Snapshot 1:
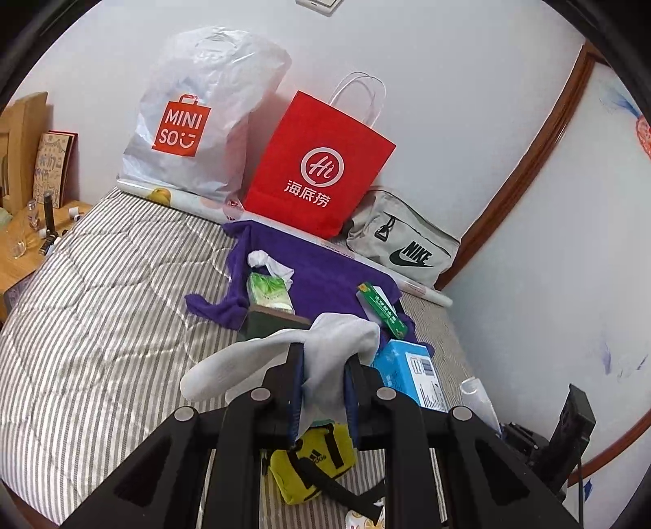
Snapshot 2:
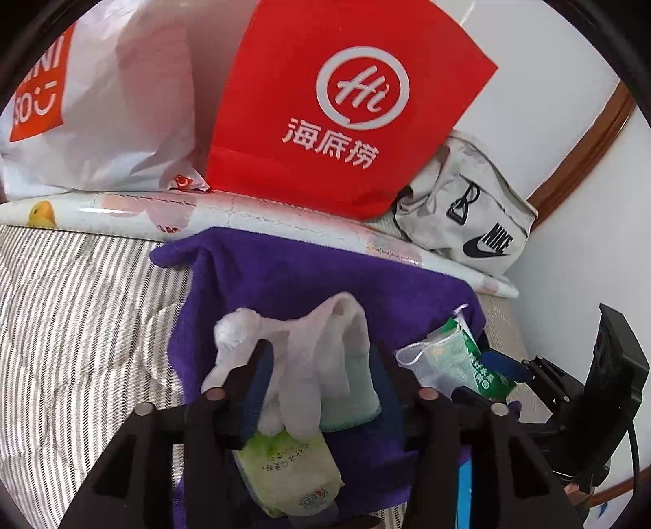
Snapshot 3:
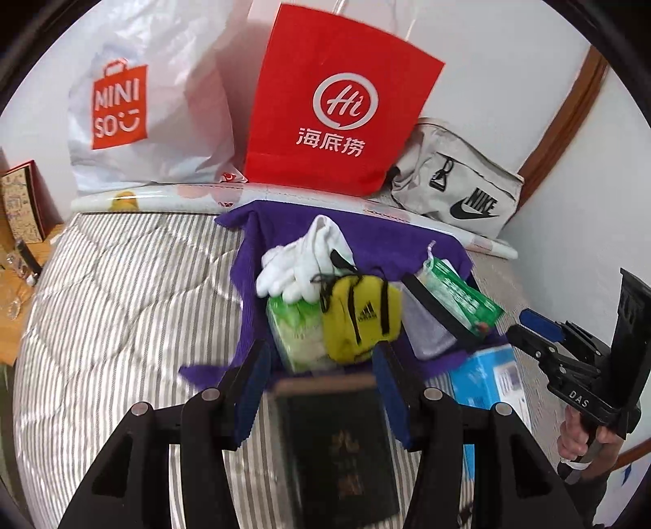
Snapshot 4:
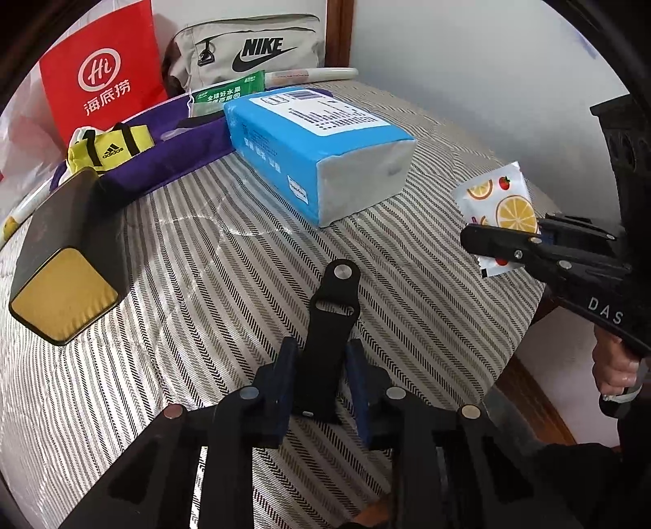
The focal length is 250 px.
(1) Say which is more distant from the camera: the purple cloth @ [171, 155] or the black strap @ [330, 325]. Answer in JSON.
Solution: {"result": "purple cloth"}
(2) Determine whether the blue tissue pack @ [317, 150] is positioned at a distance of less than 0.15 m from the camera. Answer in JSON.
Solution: {"result": true}
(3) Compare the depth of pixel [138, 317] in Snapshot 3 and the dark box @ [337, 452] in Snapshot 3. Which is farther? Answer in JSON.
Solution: {"result": "pixel [138, 317] in Snapshot 3"}
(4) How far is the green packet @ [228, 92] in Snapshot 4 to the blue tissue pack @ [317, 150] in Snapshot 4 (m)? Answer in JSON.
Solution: {"result_m": 0.227}
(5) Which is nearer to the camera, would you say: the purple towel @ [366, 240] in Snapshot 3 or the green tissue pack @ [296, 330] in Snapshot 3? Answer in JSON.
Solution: {"result": "green tissue pack"}
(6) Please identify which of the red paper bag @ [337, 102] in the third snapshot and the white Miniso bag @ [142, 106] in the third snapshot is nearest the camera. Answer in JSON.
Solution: {"result": "white Miniso bag"}
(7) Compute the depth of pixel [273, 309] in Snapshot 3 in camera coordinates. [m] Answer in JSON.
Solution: {"result_m": 0.218}
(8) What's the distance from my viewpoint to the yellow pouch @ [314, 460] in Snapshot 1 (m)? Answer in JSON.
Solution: {"result_m": 0.213}
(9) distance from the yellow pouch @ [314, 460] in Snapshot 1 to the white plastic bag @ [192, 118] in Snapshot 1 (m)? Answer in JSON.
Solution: {"result_m": 0.496}
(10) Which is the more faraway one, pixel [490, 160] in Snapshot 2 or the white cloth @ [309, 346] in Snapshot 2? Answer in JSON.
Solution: {"result": "pixel [490, 160] in Snapshot 2"}
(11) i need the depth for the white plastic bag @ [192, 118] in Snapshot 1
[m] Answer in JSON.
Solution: {"result_m": 0.295}
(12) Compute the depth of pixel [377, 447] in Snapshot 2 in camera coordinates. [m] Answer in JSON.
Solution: {"result_m": 0.168}
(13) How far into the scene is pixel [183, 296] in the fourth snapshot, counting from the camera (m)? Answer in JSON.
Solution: {"result_m": 0.137}
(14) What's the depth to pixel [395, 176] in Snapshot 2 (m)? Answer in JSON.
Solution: {"result_m": 0.260}
